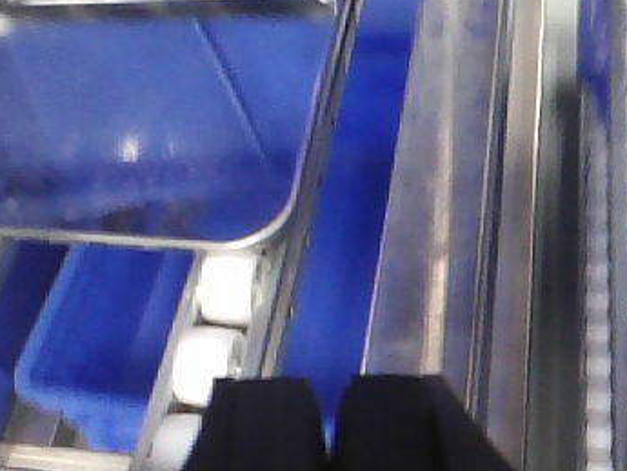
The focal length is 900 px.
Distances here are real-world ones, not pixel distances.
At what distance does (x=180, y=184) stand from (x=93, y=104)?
0.284 ft

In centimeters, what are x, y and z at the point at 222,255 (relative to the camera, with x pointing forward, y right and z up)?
(37.3, -3.8, -0.8)

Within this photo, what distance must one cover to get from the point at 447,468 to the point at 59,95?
17.06 inches

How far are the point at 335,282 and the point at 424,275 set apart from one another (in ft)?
1.824

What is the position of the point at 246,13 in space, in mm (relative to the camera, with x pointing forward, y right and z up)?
(488, -37, 122)

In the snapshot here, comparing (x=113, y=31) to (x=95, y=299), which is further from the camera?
(x=95, y=299)

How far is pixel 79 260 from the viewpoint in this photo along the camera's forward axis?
828mm

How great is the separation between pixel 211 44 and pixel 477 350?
249 mm

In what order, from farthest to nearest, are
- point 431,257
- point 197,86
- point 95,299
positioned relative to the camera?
point 95,299
point 197,86
point 431,257

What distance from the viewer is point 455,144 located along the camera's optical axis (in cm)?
36.6

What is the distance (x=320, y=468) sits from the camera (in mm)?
99

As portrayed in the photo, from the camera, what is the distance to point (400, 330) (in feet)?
1.048

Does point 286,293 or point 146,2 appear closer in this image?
point 286,293

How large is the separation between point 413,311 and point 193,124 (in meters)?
0.196

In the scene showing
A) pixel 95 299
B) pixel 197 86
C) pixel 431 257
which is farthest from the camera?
pixel 95 299

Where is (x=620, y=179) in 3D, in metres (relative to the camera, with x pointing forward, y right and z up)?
(0.365, 0.125, 0.023)

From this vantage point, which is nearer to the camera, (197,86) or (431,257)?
(431,257)

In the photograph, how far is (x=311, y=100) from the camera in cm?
40.5

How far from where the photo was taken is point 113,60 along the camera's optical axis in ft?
1.652

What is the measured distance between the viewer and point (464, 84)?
15.16 inches

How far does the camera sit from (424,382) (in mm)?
115

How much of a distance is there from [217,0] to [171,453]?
0.837 feet

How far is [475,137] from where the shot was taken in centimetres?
36.8
